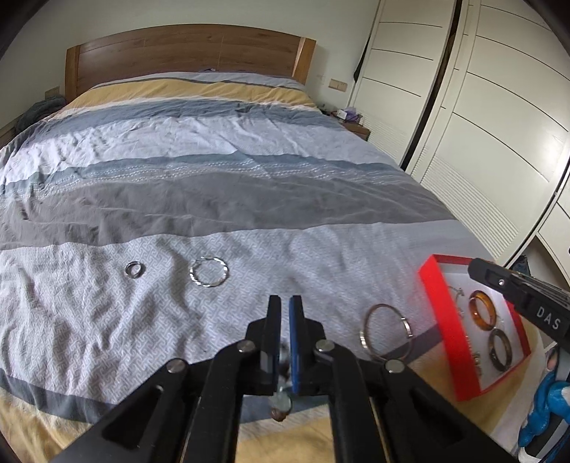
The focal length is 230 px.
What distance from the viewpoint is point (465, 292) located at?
274 millimetres

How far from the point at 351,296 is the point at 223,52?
1.63 meters

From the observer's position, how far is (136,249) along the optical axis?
0.21 metres

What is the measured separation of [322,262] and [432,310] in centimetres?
16.3

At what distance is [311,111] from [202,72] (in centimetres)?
71.2

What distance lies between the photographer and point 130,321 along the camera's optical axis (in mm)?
157

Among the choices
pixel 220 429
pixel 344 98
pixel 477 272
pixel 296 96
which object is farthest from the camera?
pixel 344 98

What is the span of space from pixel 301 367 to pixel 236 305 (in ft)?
0.47

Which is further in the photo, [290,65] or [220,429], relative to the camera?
[290,65]

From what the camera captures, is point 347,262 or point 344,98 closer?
point 347,262

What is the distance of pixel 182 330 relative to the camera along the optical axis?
168 millimetres

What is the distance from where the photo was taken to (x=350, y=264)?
0.27 metres

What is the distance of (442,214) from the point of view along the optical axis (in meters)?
0.46

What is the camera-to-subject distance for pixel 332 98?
1679 mm

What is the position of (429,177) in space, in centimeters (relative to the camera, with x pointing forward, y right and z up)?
(115.4, 87.6, 33.9)

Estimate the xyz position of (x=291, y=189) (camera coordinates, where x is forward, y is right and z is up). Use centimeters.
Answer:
(37.0, 1.1, 6.9)

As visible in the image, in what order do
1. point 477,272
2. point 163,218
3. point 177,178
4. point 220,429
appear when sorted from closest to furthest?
point 220,429, point 477,272, point 163,218, point 177,178

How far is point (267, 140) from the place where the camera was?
0.56 m

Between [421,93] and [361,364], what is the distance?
1.61 m

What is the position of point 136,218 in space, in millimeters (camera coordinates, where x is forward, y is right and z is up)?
(248, -191, 18)

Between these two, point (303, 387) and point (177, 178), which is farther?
point (177, 178)

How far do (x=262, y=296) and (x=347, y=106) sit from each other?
79.50 inches

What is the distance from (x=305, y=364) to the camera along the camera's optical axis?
0.07 metres
